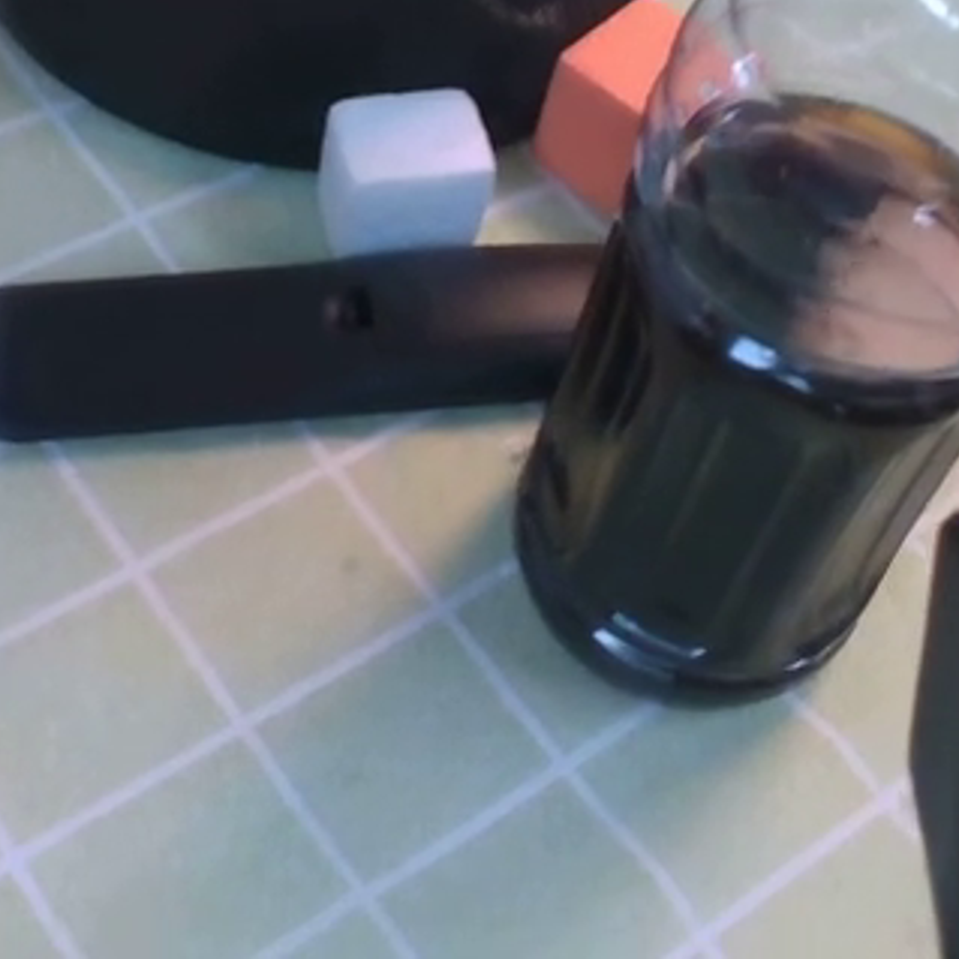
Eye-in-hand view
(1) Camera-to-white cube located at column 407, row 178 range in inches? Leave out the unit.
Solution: 15.3
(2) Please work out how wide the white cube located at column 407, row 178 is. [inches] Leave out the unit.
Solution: 1.5
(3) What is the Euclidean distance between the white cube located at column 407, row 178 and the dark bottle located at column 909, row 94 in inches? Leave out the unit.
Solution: 6.4
